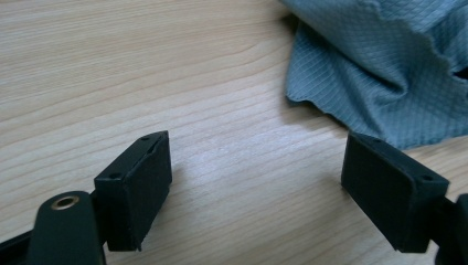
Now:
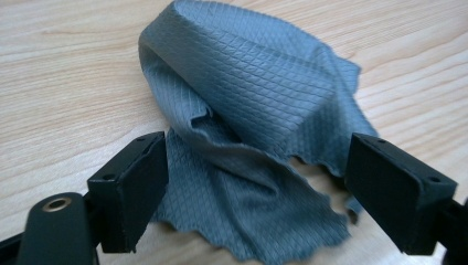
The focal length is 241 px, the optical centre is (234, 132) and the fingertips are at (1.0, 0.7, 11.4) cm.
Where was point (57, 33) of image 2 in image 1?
out of view
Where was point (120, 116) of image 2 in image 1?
[245, 33]
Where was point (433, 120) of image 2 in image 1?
out of view
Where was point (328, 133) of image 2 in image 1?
[449, 38]
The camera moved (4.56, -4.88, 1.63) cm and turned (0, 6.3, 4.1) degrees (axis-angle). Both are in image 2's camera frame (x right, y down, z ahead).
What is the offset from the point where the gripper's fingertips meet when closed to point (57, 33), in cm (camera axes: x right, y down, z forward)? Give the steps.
In image 1: out of view, so can't triangulate
Estimated depth ~ 16.0 cm
Right of the camera ~ -11.9 cm
Down from the camera ~ -6.7 cm
From the fingertips = (right, down, depth) - fingertips = (-11.9, -6.7, 16.0) - (1.0, 0.7, 11.4) = (-12.9, -7.4, 4.6) cm
Between the fingers? no
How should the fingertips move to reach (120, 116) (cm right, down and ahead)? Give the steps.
In image 1: (245, 33)
Lens distortion: small
With the camera's turn undone = (245, 33) rotated by (0, -6.3, -4.1) degrees = (211, 33)
Parallax in x = 211 - 120 = 91 px
Pixels from centre = 211 - 234 = -23 px
Depth = (focal length * move right - pixels from centre * move ahead) / parallax = (241 * 4.56 - (-23) * 1.63) / 91 = (1098.96 - (-37.49)) / 91 = 1136.45 / 91 = 12.5 cm
Right of the camera = (x - centre x) * depth / focal length = (120 - 234) * 12.5 / 241 = -5.9 cm
Down from the camera = (y - centre y) * depth / focal length = (116 - 132) * 12.5 / 241 = -0.8 cm
From the fingertips = (right, down, depth) - fingertips = (-5.9, -0.8, 12.5) - (1.0, 0.7, 11.4) = (-6.9, -1.5, 1.1) cm
Between the fingers? no
